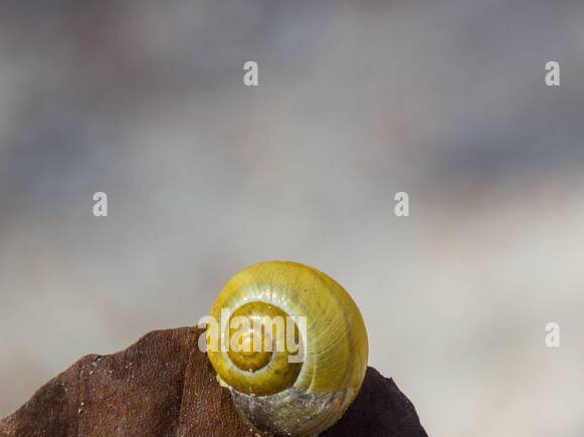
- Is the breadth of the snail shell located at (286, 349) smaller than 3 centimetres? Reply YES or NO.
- YES
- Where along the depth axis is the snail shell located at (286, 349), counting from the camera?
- approximately 14.1 centimetres
